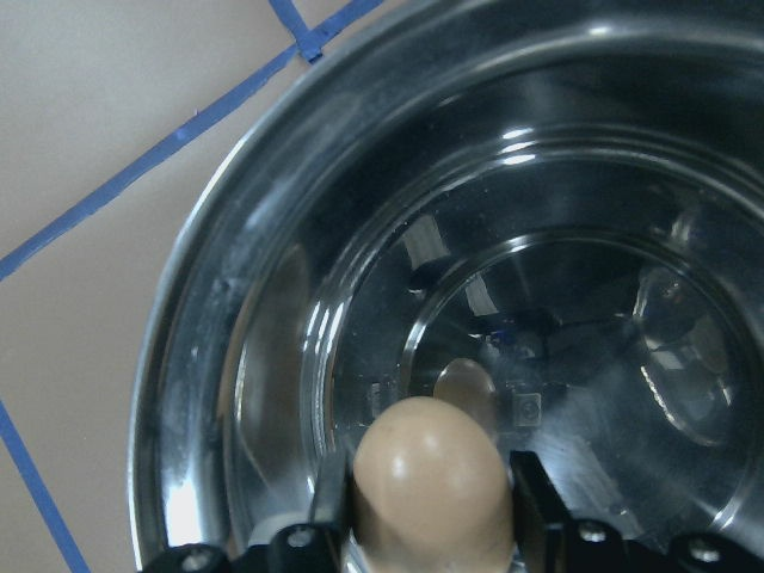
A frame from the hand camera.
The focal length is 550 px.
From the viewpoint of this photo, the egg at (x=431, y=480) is 13.3 centimeters away.
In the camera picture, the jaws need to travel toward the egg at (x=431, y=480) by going up.
